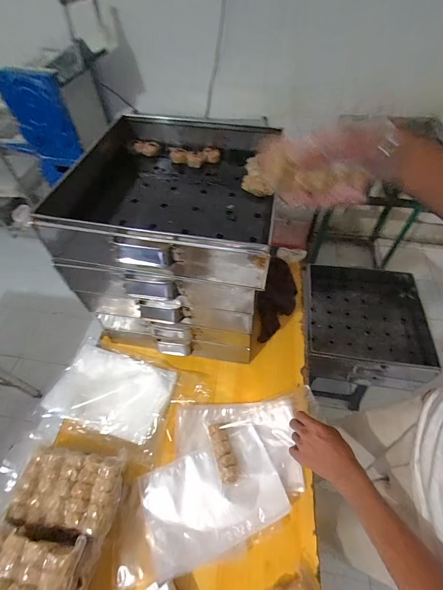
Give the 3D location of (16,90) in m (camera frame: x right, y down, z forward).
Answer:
(-0.834, -0.830, 1.143)

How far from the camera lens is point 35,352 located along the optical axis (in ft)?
5.09

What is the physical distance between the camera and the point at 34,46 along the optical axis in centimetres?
111.7

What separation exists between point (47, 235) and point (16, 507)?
1.574 ft

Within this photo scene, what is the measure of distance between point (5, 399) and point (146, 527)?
4.163ft

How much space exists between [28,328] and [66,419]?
123.9 cm

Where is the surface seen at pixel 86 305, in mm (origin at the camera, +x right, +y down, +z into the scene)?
(-313, 24, 655)

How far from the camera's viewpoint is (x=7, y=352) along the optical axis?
5.156 feet

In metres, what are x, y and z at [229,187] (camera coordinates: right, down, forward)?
(0.018, -0.238, 0.622)

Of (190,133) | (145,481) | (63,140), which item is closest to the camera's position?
(145,481)

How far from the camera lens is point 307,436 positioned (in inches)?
19.87

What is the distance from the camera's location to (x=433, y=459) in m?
0.42

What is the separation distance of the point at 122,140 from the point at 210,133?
0.21m

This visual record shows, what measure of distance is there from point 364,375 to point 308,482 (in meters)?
0.45

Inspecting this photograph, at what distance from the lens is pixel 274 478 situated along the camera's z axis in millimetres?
578

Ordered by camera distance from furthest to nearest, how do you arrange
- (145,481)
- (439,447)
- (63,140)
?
1. (63,140)
2. (145,481)
3. (439,447)

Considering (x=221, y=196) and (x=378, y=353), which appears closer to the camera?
(x=221, y=196)

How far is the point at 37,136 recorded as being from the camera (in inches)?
52.21

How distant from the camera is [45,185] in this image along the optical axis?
65.71 inches

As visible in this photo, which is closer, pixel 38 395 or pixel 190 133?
pixel 190 133

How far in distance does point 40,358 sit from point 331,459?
1580 mm

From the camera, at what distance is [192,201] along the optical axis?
1.964 feet

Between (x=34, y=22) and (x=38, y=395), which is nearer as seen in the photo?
(x=34, y=22)
